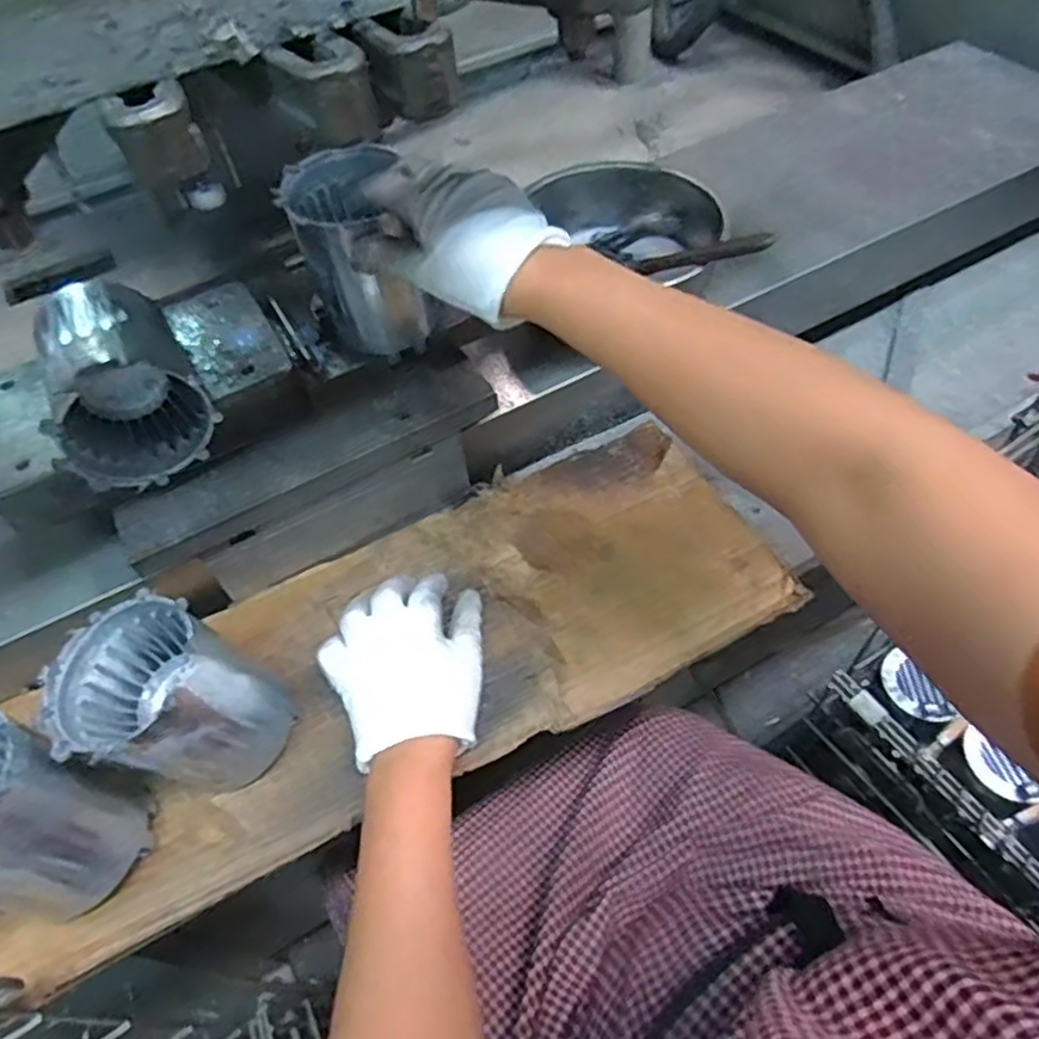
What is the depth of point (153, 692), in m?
0.404
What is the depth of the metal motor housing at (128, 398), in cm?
49.8
